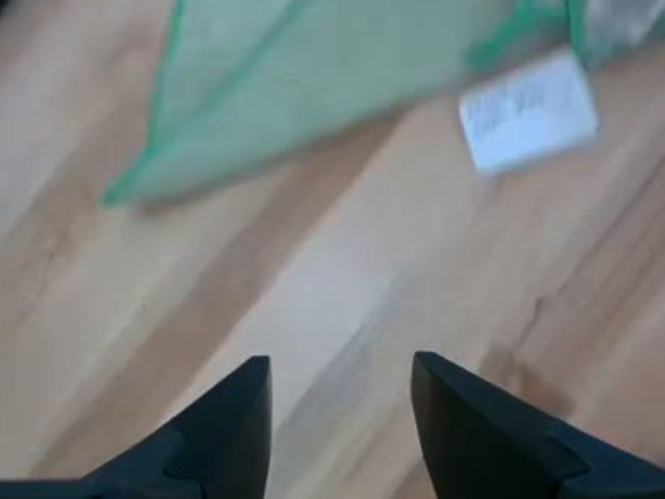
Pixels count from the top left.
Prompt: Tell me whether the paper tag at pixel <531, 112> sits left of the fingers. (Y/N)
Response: N.

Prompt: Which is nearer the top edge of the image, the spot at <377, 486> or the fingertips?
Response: The fingertips.

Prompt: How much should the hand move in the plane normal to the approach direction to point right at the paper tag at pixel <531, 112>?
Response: Right by 9.5 centimetres / up by 5.0 centimetres.

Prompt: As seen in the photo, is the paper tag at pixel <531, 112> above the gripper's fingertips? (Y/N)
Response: Y.

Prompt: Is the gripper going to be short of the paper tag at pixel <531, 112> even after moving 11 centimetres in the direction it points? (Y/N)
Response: Y.

